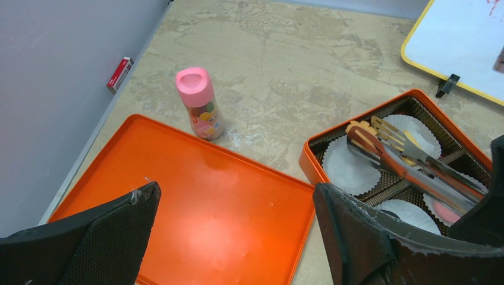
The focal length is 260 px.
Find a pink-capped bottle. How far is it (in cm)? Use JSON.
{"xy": [193, 81], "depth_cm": 29.7}
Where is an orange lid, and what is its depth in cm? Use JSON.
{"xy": [235, 215], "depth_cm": 34.8}
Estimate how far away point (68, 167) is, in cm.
42.0
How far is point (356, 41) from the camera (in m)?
0.49
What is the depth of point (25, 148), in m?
0.35
